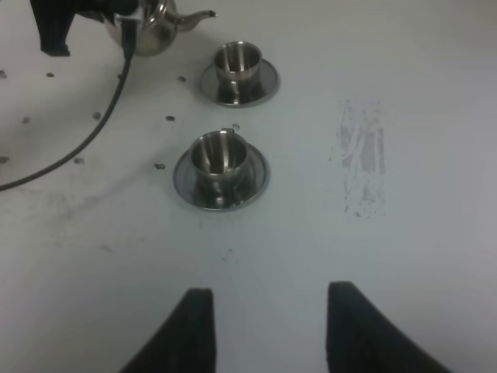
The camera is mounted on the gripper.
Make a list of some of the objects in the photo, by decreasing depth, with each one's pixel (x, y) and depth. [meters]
stainless steel cup: [237, 64]; 0.560 m
round metal saucer: [268, 85]; 0.559 m
round metal saucer: [185, 177]; 0.470 m
stainless steel cup: [219, 159]; 0.465 m

